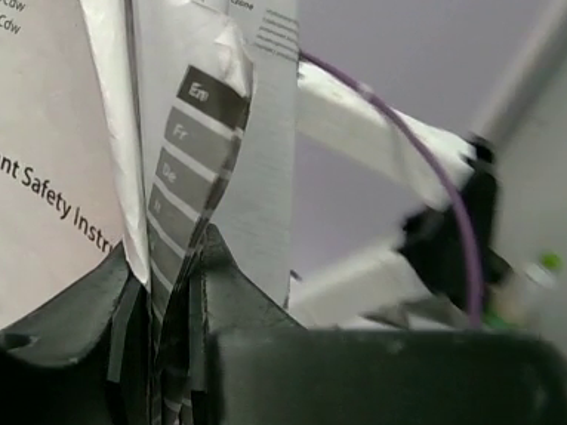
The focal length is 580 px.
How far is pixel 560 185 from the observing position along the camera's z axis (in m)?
1.01

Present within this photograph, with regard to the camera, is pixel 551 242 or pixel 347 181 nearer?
pixel 347 181

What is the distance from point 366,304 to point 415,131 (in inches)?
7.52

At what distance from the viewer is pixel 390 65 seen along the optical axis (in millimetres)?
817

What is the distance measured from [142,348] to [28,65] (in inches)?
4.57

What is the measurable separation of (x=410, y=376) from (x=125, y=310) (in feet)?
0.20

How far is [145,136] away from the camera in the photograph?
0.368 feet

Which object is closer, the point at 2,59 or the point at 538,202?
the point at 2,59

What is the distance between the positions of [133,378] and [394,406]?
2.36 inches

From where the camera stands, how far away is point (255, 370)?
33mm

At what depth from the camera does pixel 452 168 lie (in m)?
0.53

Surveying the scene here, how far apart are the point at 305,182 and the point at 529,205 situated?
37.8 cm

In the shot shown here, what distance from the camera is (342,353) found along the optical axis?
3.5cm

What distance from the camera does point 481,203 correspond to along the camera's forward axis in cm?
52.6

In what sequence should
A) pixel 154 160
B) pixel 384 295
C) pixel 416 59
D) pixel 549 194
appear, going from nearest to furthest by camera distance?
pixel 154 160, pixel 384 295, pixel 416 59, pixel 549 194

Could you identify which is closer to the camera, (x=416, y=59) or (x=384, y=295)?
(x=384, y=295)

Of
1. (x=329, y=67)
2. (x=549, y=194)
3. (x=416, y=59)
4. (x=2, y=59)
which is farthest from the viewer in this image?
(x=549, y=194)

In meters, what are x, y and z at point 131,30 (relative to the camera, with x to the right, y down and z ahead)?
(-0.031, -0.038, 0.115)

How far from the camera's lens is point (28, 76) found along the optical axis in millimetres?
170

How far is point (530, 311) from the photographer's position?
3.618 ft

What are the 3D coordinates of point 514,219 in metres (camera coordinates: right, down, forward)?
(0.381, 0.010, 1.039)

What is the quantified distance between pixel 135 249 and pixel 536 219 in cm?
103.7

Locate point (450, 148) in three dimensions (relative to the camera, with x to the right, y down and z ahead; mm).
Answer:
(147, -58, 541)
